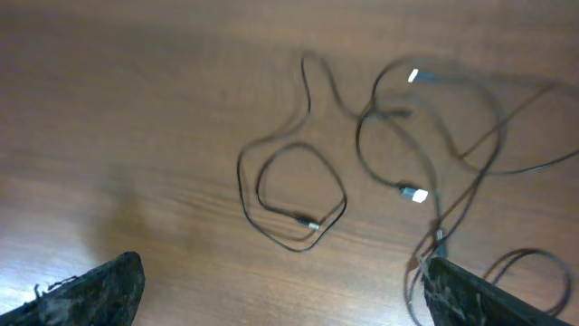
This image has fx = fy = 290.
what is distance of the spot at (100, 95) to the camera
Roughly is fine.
Around 47 centimetres

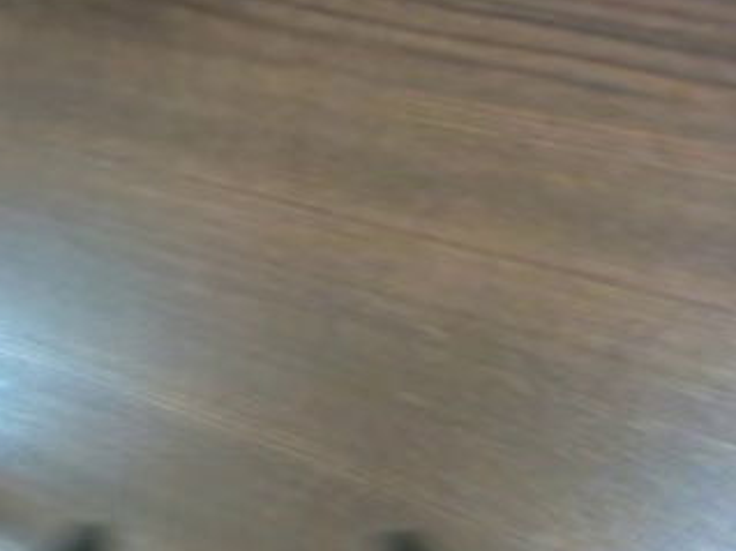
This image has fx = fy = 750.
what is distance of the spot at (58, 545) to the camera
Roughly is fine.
Around 35 centimetres

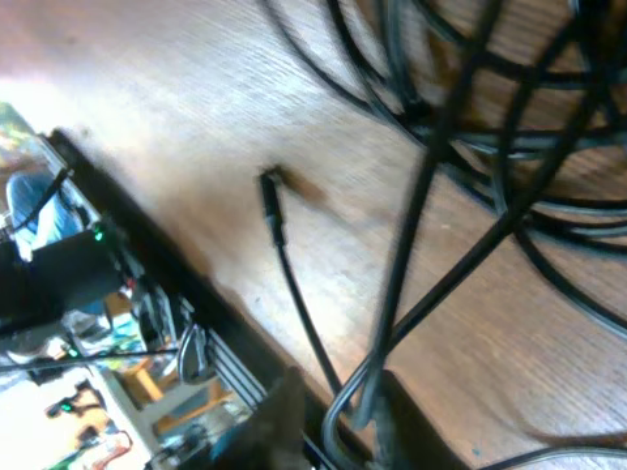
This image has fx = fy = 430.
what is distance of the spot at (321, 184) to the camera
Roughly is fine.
Around 18 centimetres

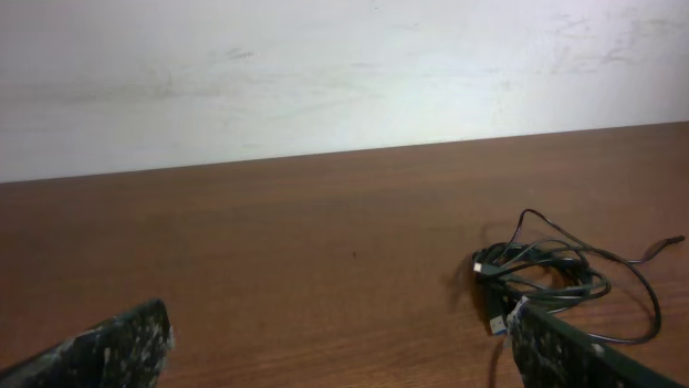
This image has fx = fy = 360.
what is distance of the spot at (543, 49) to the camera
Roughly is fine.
Around 61 centimetres

